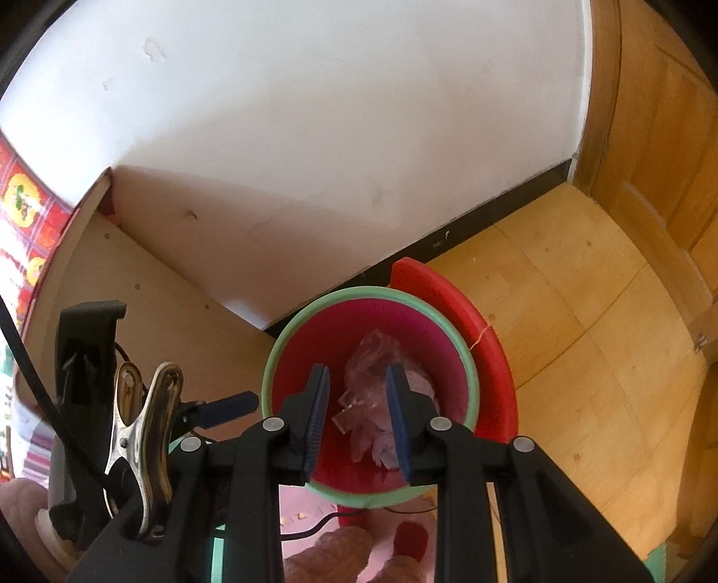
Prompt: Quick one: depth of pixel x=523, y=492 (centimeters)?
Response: Approximately 4.9 cm.

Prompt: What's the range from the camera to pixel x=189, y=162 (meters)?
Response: Roughly 0.351 m from the viewpoint.

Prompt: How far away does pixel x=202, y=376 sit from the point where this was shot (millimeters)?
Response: The camera is 450 mm from pixel x=202, y=376.

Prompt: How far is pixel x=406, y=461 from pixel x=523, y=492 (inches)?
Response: Around 1.4 in, point to point.

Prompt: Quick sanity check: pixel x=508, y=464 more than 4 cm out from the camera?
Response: yes

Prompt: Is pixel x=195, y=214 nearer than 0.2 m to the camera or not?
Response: no

